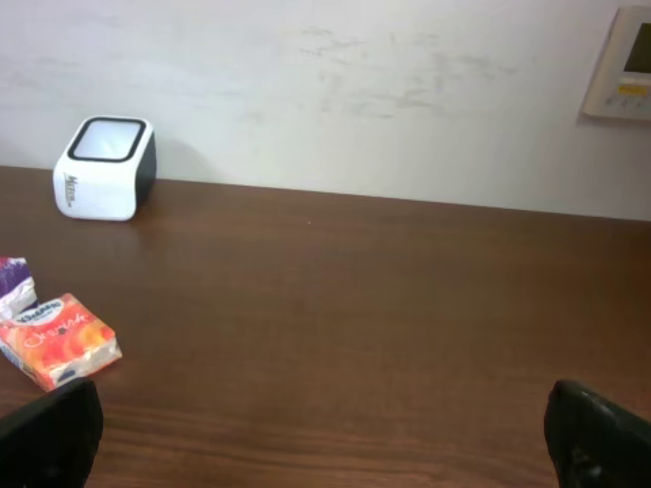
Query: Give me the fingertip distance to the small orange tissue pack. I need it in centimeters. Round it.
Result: 27 cm
